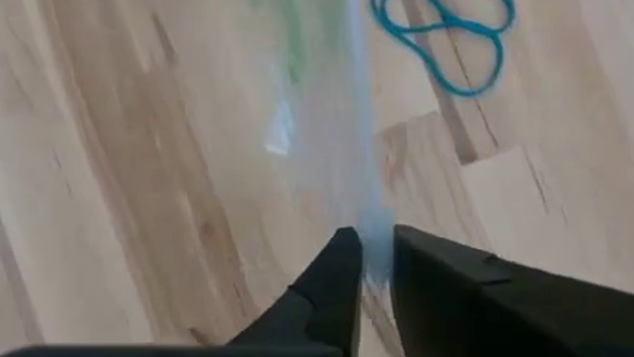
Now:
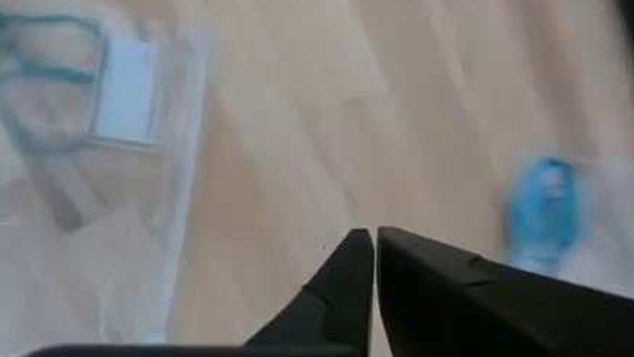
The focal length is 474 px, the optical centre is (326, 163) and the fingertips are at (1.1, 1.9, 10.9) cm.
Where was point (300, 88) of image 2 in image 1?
out of view
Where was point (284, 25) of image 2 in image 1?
out of view
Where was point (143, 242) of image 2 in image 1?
[526, 183]
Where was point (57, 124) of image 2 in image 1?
[466, 70]
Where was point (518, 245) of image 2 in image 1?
out of view
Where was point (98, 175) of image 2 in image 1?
[494, 117]
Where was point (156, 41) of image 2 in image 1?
[549, 6]
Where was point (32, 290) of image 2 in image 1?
[433, 209]
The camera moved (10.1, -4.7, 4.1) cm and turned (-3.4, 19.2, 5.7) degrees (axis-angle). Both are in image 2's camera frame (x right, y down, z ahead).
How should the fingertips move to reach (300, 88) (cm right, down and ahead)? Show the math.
Same point in image 1: out of view, so can't triangulate
Depth ≈ 24.7 cm
Right of the camera = (x − centre x) × depth / focal length = (300 − 326) × 24.7 / 474 = -1.4 cm
Down from the camera = (y − centre y) × depth / focal length = (88 − 163) × 24.7 / 474 = -3.9 cm
From the fingertips = (right, down, depth) − fingertips = (-1.4, -3.9, 24.7) − (1.1, 1.9, 10.9) = (-2.5, -5.8, 13.8) cm
Between the fingers? no
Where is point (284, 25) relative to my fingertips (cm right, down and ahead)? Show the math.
Same point in image 1: out of view, so can't triangulate
Depth ≈ 24.4 cm
Right of the camera = (x − centre x) × depth / focal length = (284 − 326) × 24.4 / 474 = -2.2 cm
Down from the camera = (y − centre y) × depth / focal length = (25 − 163) × 24.4 / 474 = -7.1 cm
From the fingertips = (right, down, depth) − fingertips = (-2.2, -7.1, 24.4) − (1.1, 1.9, 10.9) = (-3.3, -9.0, 13.5) cm
Between the fingers? no
